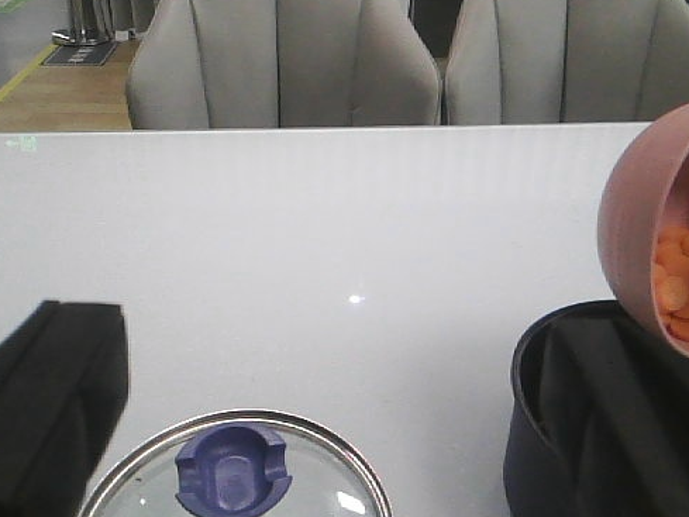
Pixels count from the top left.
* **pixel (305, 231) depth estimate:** 0.673 m
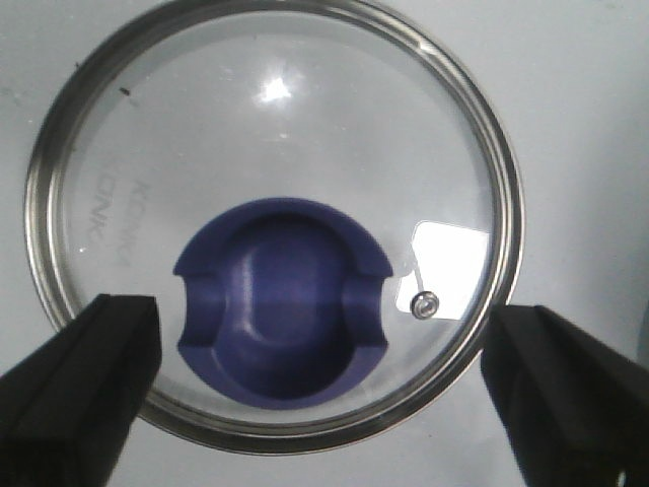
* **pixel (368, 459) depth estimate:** 0.216 m
